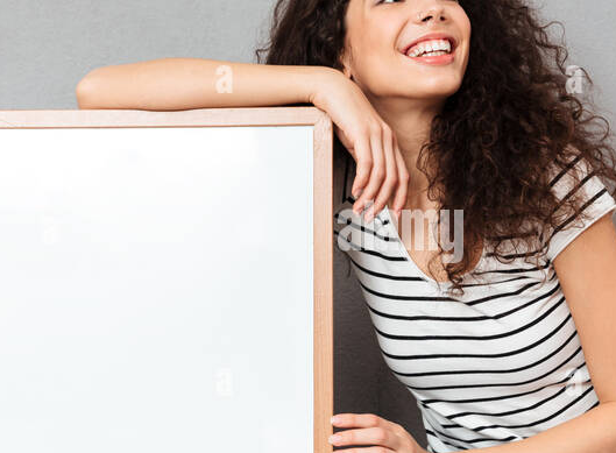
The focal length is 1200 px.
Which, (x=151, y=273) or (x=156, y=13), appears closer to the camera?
(x=151, y=273)

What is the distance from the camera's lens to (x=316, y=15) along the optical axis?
1.59 metres

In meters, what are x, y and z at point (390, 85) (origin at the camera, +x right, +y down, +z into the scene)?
(0.10, -0.17, 1.48)

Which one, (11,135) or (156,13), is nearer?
(11,135)

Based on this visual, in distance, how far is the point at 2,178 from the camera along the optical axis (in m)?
1.40

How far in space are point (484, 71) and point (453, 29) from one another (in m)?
0.08

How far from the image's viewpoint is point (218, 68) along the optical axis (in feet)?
4.58

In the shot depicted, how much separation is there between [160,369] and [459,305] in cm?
36

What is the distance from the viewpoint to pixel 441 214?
57.3 inches

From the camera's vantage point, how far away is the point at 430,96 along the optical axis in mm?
1469

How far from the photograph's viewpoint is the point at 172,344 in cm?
137

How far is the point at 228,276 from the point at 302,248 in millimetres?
89

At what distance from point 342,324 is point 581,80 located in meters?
0.54

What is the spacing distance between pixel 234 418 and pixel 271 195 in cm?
26

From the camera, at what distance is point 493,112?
4.86 feet

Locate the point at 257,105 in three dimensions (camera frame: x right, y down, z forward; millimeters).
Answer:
(-58, -142, 1430)

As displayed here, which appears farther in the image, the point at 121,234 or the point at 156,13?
the point at 156,13

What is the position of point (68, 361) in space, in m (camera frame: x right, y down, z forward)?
(-0.27, 0.15, 1.38)

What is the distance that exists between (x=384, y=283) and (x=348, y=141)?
0.21m

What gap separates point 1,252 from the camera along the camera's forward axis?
140cm

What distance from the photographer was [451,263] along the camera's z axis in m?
1.44
